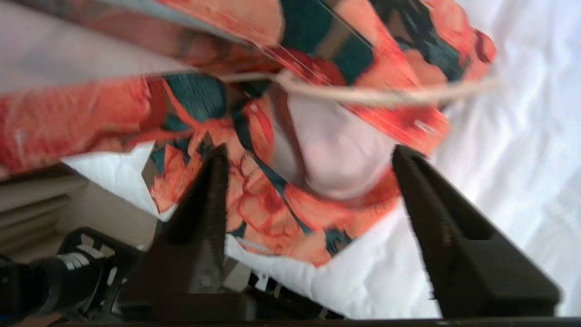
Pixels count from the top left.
Seen from the camera, the spot at pixel column 531, row 112 lies at a depth of 0.272 m.
For the spot at pixel column 296, row 259 versus the spot at pixel column 124, row 259, the deeper object is the spot at pixel column 124, row 259.
distance from the spot at pixel column 352, row 255 to the spot at pixel column 296, row 259 is roughly 0.079 m
Looking at the spot at pixel column 125, row 258 and the spot at pixel column 238, row 159, what sits nearer the lens is the spot at pixel column 238, row 159.
